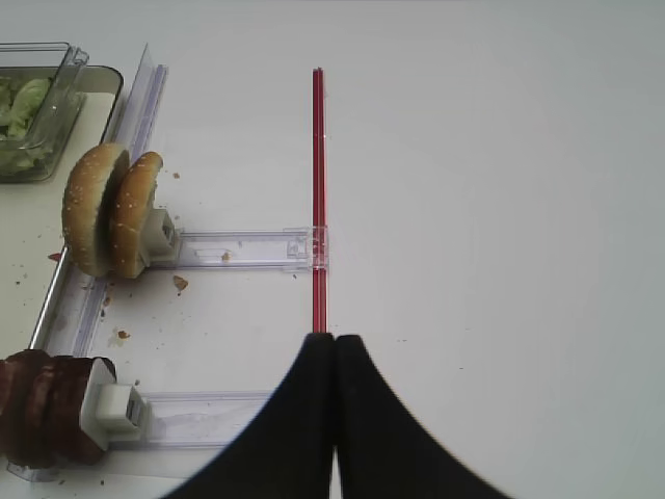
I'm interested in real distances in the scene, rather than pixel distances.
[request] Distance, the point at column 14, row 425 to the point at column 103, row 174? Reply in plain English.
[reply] The distance from the point at column 14, row 425 to the point at column 103, row 174 is 5.3 inches.
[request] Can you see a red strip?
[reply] yes
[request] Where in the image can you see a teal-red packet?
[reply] No teal-red packet in view, so I can't say.
